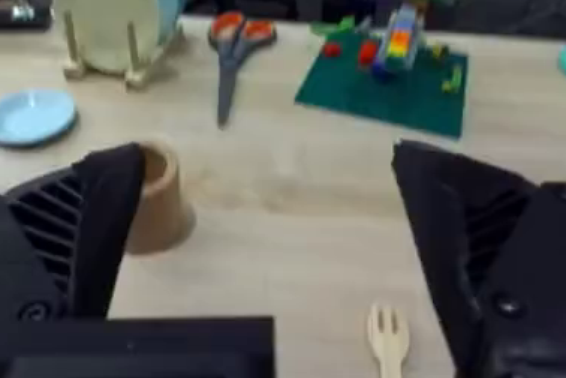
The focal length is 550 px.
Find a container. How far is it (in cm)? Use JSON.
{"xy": [154, 197], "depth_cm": 36.1}
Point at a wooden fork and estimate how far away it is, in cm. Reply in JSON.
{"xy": [388, 341], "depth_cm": 33.7}
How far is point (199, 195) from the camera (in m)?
0.436
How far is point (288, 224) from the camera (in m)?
0.416
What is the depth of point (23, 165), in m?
0.456
